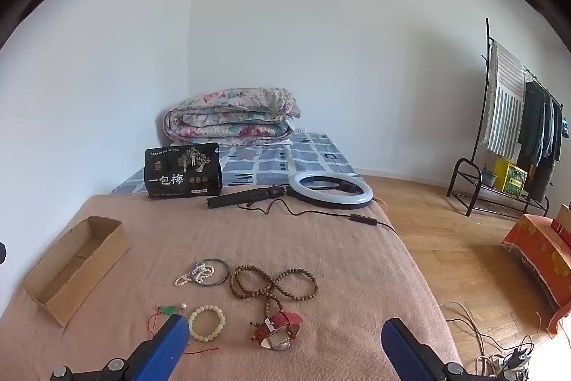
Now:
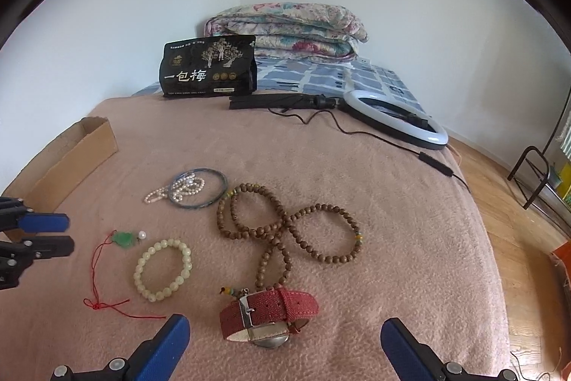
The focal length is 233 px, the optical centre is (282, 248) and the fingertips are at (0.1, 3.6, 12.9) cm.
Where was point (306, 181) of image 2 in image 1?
[277, 258]
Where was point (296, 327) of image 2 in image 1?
[293, 334]
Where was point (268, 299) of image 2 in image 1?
[278, 317]
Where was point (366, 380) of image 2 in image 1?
[339, 353]
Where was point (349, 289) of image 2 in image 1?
[316, 312]
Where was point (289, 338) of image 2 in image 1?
[291, 342]
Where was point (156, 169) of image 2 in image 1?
[173, 262]
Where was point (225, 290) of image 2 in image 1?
[252, 323]
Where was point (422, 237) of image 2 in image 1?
[356, 273]
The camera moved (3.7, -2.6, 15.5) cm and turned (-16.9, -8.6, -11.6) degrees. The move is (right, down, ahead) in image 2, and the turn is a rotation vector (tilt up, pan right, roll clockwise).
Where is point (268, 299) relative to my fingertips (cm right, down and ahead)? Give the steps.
Match in image 1: (278, 317)
Lens distortion: too large to triangulate
Depth ≈ 12.9 cm
Right of the camera = (x - centre x) · depth / focal length = (268 - 282) · 12.9 / 233 = -0.8 cm
Down from the camera = (y - centre y) · depth / focal length = (299 - 248) · 12.9 / 233 = 2.8 cm
From the fingertips = (right, down, depth) - fingertips = (-0.8, 2.8, 12.9) - (0.1, 3.6, 12.9) = (-0.9, -0.8, 0.0) cm
Is that point where the fingertips would close? yes
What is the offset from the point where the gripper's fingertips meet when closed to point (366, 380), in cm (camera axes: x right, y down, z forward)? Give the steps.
Match in image 1: (339, 353)
Lens distortion: noticeable, but triangulation still works here
With the camera's turn undone = (339, 353) rotated by (16.9, 8.6, 11.6) degrees = (356, 293)
Shift in y = 293 - 380 = -87 px
Pixels from centre = 293 - 248 = 45 px
Depth = (focal length · move down - pixels from centre · move ahead) / shift = (233 · (-2.6) - 45 · 15.5) / (-87) = (-605.8 - 697.5) / (-87) = -1303.3 / (-87) = 15.0 cm
Right of the camera ≈ 6.4 cm
Down from the camera ≈ 10.2 cm
From the fingertips = (right, down, depth) - fingertips = (6.4, 10.2, 15.0) - (0.1, 3.6, 12.9) = (6.3, 6.6, 2.1) cm
Is that point where the fingertips would close? no
